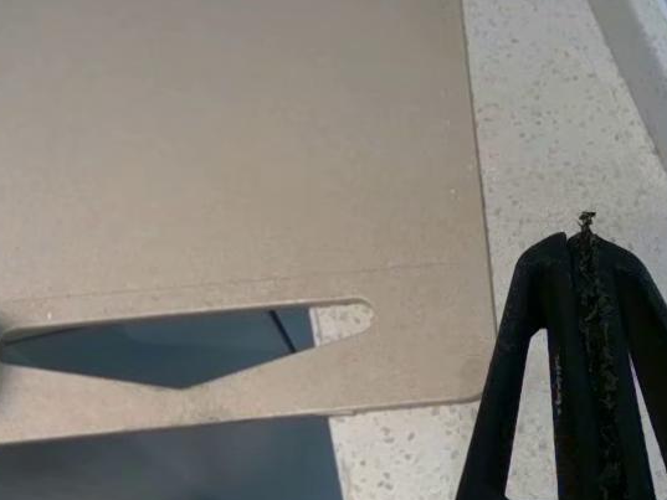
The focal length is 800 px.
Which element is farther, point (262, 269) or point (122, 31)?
point (122, 31)

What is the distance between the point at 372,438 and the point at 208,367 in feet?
0.264

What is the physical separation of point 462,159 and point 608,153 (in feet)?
0.225

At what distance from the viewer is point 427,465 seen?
1.002 feet

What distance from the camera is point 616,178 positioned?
1.162 ft

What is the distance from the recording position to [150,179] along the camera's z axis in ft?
1.292

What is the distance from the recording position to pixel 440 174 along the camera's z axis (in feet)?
1.209

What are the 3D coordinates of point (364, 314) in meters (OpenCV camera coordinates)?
(0.014, 0.027, 0.341)

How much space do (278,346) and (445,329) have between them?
0.242ft

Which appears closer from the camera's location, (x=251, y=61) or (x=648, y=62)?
(x=648, y=62)

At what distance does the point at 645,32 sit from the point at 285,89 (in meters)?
0.174

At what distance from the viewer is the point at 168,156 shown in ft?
1.310

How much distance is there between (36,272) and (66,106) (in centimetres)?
9.3

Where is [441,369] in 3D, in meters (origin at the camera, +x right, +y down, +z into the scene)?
(0.044, 0.048, 0.319)

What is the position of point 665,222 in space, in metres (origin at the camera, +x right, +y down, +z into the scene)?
(0.147, -0.013, 0.338)

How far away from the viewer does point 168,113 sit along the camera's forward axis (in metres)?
0.413

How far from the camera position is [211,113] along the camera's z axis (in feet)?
1.342

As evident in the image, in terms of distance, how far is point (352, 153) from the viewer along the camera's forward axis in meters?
0.383

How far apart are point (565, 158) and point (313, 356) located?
14.7cm

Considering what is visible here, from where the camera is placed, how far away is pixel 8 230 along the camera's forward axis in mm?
393
